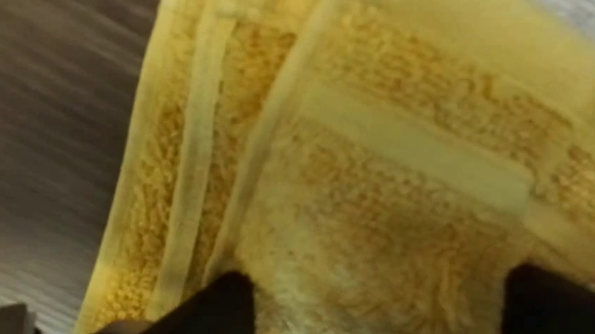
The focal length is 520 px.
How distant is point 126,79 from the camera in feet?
0.42

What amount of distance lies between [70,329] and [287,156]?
8.3 centimetres

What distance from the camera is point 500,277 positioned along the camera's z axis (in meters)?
0.14

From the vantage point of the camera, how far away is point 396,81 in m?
0.13

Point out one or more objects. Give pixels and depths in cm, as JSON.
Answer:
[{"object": "mustard-yellow cloth", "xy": [361, 211], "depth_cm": 13.5}]

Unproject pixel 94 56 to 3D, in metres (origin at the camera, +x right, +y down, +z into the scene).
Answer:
(-0.049, -0.027, 0.126)

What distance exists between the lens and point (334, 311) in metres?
0.14

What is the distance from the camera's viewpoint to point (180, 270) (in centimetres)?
13.9

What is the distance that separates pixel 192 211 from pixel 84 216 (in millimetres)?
30

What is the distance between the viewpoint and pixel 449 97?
0.13m

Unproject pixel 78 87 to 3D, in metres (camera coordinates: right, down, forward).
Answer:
(-0.054, -0.020, 0.128)

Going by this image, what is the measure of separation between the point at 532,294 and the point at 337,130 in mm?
64

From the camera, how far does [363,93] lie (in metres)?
0.13

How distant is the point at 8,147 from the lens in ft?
0.43

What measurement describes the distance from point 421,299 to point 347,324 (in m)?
0.02
